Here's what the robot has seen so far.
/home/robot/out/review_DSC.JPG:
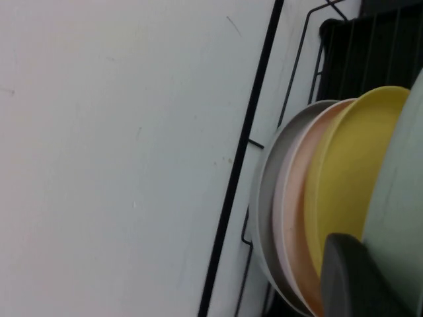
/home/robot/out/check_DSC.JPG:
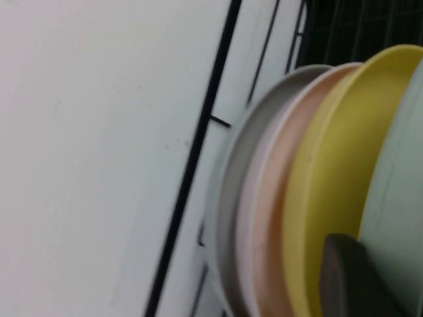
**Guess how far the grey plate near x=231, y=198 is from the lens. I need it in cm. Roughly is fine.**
25 centimetres.

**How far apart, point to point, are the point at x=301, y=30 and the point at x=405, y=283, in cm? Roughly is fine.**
44 centimetres.

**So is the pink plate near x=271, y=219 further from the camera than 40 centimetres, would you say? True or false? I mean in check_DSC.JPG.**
False.

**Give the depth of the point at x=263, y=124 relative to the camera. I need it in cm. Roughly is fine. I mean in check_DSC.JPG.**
25 centimetres.

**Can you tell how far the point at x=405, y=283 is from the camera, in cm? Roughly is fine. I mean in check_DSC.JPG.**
10 centimetres.

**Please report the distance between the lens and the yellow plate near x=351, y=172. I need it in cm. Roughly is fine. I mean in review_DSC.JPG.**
34 centimetres.

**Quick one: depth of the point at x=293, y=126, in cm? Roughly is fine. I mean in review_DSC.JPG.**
35 centimetres.

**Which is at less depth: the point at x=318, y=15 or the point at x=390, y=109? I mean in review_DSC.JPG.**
The point at x=390, y=109.

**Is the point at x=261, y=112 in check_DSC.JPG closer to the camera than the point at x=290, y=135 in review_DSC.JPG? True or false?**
True.

